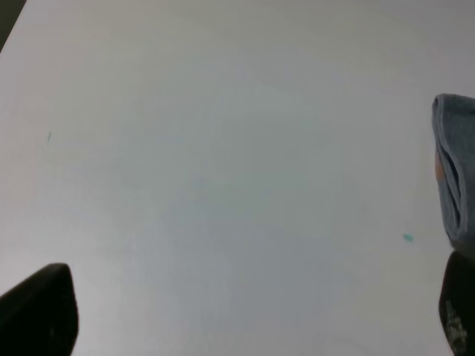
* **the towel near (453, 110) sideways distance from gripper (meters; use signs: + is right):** 0.205
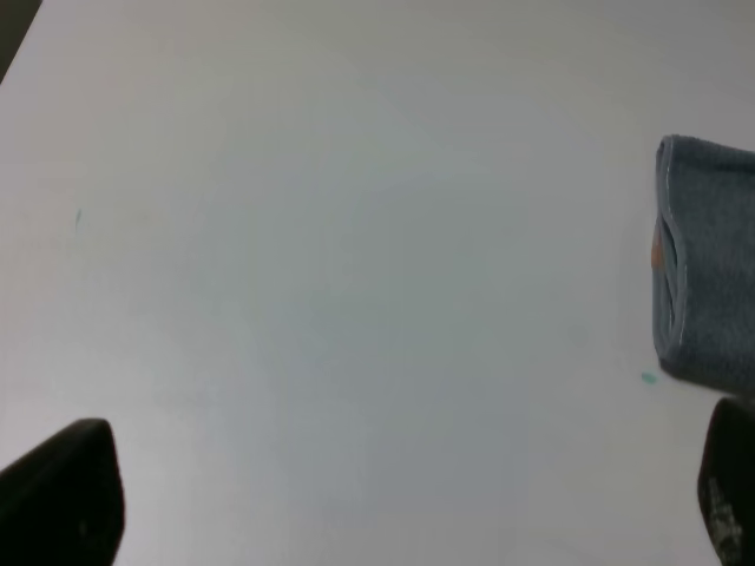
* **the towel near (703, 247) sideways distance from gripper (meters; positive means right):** 0.173
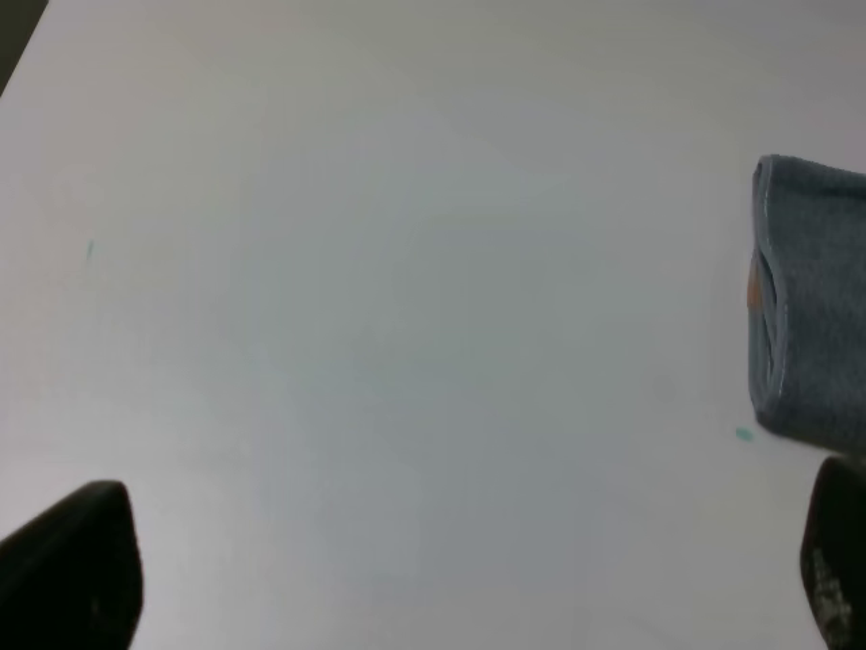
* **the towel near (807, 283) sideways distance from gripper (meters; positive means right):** 0.173
